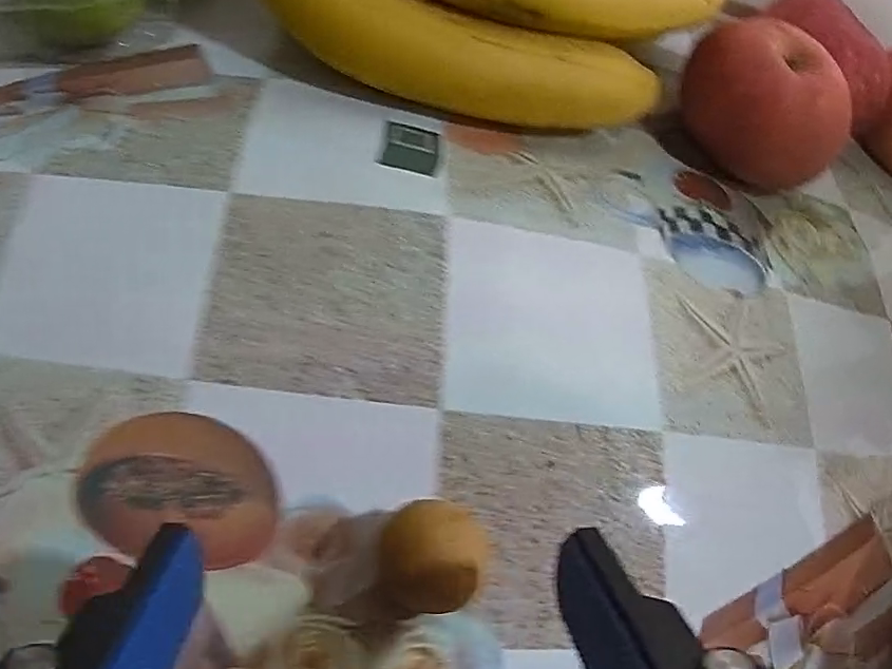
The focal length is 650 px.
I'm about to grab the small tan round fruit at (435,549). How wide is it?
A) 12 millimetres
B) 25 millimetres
B
